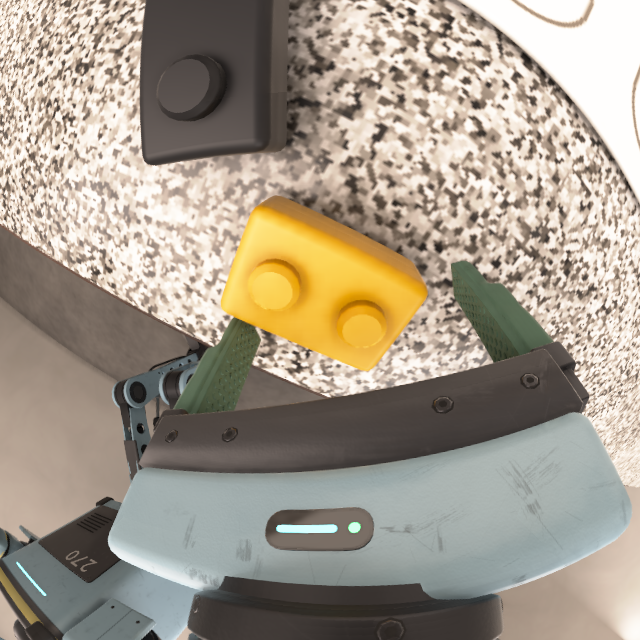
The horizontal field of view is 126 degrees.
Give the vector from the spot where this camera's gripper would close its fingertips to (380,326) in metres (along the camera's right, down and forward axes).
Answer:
(0.012, 0.011, -0.023)

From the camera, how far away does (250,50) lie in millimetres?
72

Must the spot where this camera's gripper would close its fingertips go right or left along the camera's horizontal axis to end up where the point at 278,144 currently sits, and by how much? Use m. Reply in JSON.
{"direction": "left", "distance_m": 0.034}

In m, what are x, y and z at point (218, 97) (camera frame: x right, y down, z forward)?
(-0.037, -0.081, 0.080)

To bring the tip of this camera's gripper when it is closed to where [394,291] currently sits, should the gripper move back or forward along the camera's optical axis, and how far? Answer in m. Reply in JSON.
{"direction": "back", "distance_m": 0.024}

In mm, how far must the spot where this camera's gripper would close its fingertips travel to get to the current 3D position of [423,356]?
81

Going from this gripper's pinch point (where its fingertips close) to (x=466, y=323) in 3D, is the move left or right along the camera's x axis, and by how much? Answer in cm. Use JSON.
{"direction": "right", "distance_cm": 8.3}

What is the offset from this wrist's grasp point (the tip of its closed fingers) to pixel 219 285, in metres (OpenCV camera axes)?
(-0.080, -0.014, 0.026)

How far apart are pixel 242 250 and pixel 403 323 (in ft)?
0.270

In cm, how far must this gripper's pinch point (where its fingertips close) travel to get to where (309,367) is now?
7.5

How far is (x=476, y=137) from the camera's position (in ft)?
0.386

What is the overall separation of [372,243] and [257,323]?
70mm

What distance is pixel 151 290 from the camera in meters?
0.183

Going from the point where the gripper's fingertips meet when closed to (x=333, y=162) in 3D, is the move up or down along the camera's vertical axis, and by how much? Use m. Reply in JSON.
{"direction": "up", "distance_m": 0.072}

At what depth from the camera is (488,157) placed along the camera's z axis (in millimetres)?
122

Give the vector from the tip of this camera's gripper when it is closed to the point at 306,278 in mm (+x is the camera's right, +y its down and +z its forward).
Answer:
(-21, -10, -24)

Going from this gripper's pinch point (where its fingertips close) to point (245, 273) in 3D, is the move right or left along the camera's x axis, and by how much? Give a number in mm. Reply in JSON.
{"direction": "left", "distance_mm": 49}

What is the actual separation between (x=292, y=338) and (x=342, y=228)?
0.060m

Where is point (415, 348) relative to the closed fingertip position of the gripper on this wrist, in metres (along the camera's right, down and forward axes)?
(0.050, 0.028, 0.042)

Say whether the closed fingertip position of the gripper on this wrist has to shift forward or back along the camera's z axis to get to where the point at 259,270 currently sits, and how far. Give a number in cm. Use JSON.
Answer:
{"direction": "back", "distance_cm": 3.2}
